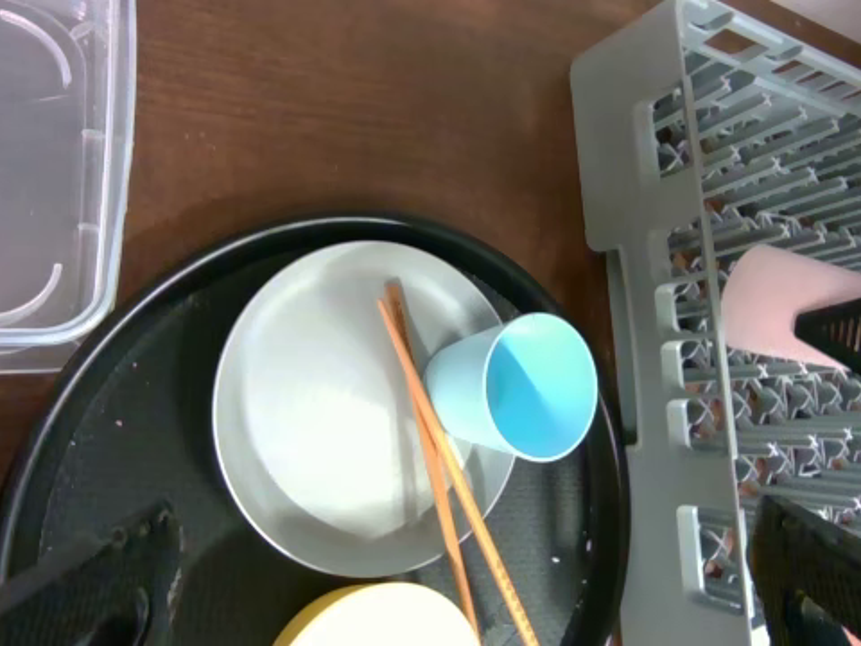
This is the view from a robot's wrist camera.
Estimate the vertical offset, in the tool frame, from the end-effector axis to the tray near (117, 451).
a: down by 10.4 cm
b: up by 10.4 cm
a
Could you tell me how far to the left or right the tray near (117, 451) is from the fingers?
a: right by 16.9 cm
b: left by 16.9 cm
b
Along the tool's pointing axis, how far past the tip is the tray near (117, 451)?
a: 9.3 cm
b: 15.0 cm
b
